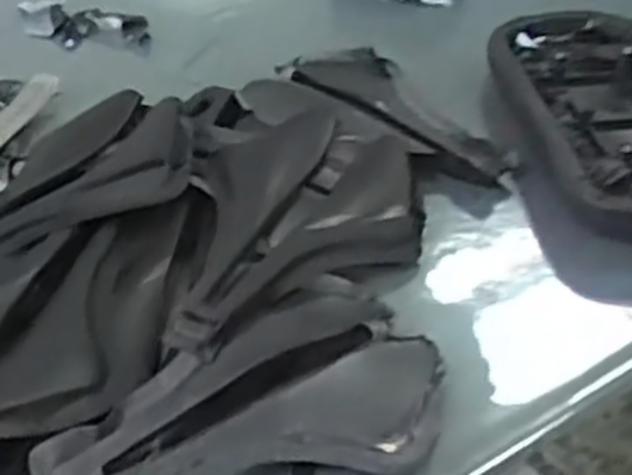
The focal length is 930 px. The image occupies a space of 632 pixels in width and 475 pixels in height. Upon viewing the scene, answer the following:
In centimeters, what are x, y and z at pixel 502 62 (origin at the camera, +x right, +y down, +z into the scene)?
(15.3, -14.5, 78.0)

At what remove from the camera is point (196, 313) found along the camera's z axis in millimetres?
544

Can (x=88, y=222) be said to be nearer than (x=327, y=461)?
No

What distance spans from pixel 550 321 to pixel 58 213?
1.266 ft

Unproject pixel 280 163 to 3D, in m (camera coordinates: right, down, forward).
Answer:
(-0.026, -0.054, 0.682)

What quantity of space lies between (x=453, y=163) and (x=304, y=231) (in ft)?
0.547

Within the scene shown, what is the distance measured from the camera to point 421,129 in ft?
2.500

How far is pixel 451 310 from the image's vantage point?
24.90 inches

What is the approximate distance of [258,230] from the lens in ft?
2.114

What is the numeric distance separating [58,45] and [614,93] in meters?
0.518

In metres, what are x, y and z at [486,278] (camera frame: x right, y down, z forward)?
(0.130, 0.031, 0.732)

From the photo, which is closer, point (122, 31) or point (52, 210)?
point (52, 210)

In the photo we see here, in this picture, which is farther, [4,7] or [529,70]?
[4,7]

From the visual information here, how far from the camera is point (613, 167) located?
0.690 metres

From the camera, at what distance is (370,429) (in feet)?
1.711

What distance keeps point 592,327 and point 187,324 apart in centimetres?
35.8

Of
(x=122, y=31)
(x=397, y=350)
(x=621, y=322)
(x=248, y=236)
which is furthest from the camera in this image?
(x=122, y=31)

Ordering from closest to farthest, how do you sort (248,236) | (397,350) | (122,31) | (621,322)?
(397,350), (248,236), (621,322), (122,31)

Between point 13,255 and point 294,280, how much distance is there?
0.185m

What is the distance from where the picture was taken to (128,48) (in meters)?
0.914

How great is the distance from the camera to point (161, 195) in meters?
0.639

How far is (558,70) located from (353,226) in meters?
0.285

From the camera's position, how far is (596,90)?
2.582 feet
